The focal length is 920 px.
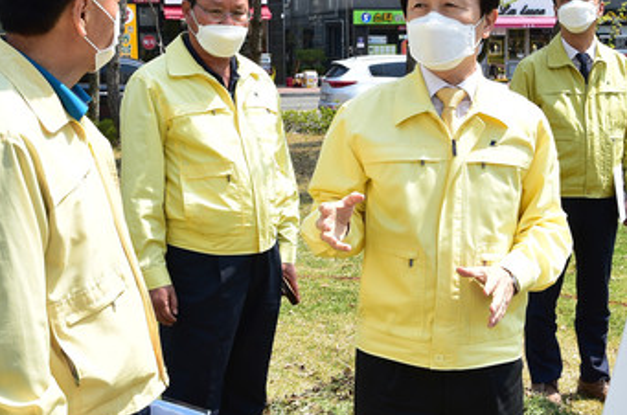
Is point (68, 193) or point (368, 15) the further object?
point (368, 15)

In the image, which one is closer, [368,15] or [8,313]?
[8,313]

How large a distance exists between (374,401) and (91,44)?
3.67ft

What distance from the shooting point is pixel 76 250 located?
1.91m

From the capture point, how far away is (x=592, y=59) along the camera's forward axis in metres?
4.21

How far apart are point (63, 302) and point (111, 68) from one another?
11.1 metres

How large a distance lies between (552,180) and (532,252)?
267 millimetres

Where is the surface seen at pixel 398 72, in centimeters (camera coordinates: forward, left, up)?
(2085, -192, 306)

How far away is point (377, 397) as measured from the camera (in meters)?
2.36

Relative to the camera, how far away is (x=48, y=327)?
1.84 metres

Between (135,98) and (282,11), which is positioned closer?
(135,98)

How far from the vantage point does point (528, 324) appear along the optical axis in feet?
14.1

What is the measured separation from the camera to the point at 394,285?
2.33m

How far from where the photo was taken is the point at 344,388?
164 inches

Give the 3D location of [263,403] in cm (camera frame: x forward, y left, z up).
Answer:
(347, 18, -73)

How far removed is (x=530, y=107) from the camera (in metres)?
2.47

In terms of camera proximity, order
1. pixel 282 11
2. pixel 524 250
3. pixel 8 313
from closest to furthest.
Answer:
pixel 8 313
pixel 524 250
pixel 282 11

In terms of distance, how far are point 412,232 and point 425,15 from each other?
1.84 feet

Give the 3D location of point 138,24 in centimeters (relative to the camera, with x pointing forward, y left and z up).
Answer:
(3487, 643, 677)

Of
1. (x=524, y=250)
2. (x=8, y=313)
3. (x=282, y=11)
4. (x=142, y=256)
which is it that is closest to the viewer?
(x=8, y=313)

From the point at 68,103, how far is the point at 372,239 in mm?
838

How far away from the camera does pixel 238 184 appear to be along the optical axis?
10.3 feet

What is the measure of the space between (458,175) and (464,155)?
0.06m
